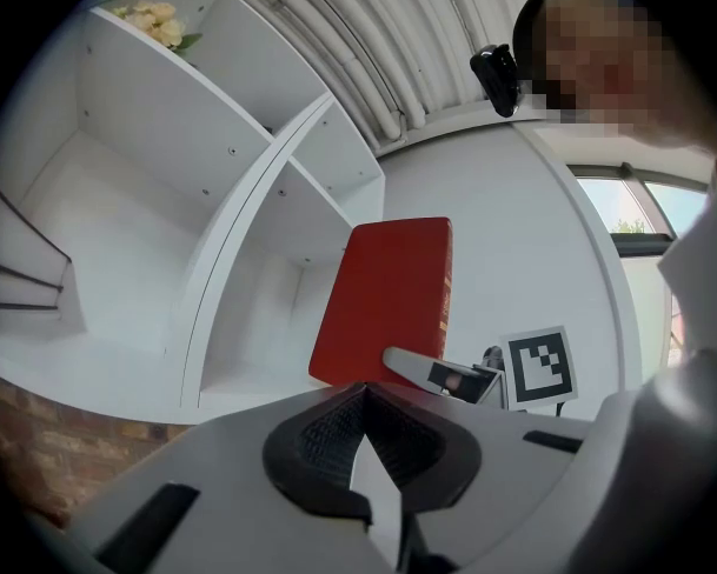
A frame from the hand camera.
**Question:** Report the depth value at the spot at pixel <422, 286>. Give it in cm.
**Answer:** approximately 20.6 cm

**Question:** Judging from the image, how far is the spot at pixel <433, 334> from the spot at pixel <420, 316>, in cm?
**Answer:** approximately 2.5 cm

**Question:** Is the gap between the camera and the spot at pixel <326, 279> smaller than 100 cm? (yes/no)
**Answer:** yes

**Question:** Is the spot at pixel <396, 138> nearer to the point the photo was taken from than the spot at pixel <433, 334>? (yes/no)
**Answer:** no

